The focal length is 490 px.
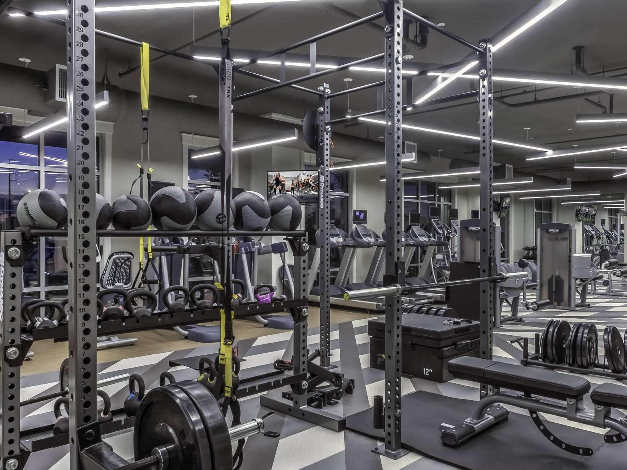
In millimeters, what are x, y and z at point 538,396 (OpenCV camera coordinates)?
(1516, 1089, 3108)

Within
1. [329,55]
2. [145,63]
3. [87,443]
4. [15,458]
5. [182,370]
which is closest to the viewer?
[87,443]

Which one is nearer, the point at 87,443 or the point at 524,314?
the point at 87,443

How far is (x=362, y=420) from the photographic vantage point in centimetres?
314

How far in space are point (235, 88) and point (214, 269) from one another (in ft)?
11.0

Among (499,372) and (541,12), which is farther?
(541,12)

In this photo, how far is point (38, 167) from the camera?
7884mm

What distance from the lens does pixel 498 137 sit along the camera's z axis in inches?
421

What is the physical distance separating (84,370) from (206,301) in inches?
54.5

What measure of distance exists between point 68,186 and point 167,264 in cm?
561

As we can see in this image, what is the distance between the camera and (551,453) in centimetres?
257

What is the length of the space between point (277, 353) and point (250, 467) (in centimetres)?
260

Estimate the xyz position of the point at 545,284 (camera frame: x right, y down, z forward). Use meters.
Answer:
(4.15, 0.89, 8.24)

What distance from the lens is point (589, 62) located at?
6628 millimetres

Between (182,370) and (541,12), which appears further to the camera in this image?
(182,370)

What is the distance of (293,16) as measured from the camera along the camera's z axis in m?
5.47

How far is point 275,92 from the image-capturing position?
8.54 meters

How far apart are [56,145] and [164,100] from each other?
1.95m

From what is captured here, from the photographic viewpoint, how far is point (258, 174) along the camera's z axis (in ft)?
32.6

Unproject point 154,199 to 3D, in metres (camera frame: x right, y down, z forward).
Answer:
(-0.76, -0.17, 2.48)

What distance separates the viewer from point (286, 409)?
3.37m

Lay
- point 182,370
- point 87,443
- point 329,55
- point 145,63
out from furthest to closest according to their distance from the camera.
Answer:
point 329,55, point 182,370, point 145,63, point 87,443

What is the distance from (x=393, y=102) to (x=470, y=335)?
248 centimetres
